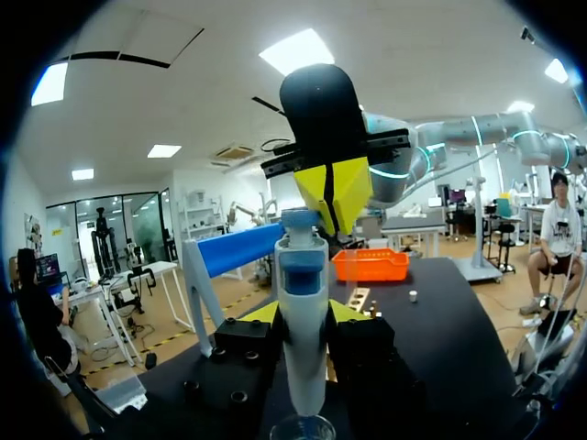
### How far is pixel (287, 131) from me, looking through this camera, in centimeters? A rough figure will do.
349 cm

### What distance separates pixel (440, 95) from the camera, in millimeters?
1938 mm

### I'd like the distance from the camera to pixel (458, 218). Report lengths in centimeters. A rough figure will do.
352 cm

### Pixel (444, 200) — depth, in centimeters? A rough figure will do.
412 cm

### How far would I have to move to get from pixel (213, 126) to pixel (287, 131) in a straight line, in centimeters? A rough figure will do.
147 cm

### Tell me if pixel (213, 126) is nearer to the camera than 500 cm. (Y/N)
Y

